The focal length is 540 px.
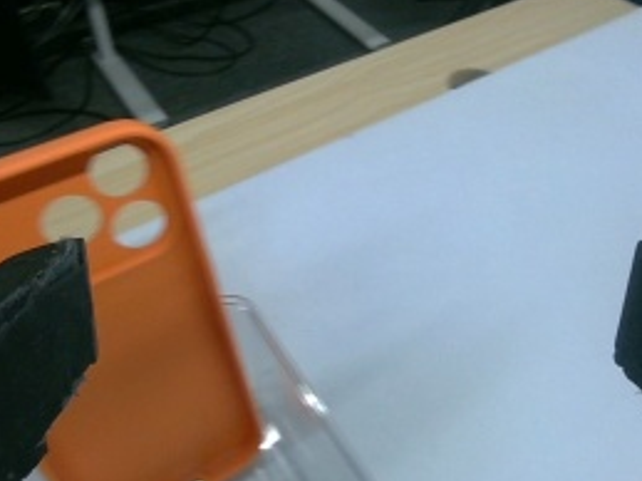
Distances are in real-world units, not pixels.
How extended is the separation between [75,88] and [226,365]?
146.9 cm

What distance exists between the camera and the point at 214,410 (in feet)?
0.70

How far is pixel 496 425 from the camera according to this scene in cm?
25.2

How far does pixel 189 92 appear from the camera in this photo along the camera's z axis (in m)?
1.45

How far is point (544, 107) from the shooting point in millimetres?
401

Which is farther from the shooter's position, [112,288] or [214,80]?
[214,80]

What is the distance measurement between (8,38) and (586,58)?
113.6cm

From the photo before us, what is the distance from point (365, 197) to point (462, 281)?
79mm

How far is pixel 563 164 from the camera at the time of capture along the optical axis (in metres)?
0.36

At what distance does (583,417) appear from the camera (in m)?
0.26

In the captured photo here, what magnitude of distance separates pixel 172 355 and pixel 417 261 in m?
0.16

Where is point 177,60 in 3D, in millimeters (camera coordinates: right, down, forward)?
(-419, -524, 1539)

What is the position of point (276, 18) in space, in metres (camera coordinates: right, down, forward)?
(-0.143, -0.711, 1.697)

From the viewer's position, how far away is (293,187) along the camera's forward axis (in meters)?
0.34

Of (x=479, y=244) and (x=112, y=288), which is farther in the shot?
(x=479, y=244)

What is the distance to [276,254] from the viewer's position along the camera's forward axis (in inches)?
12.04

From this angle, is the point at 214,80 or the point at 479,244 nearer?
the point at 479,244
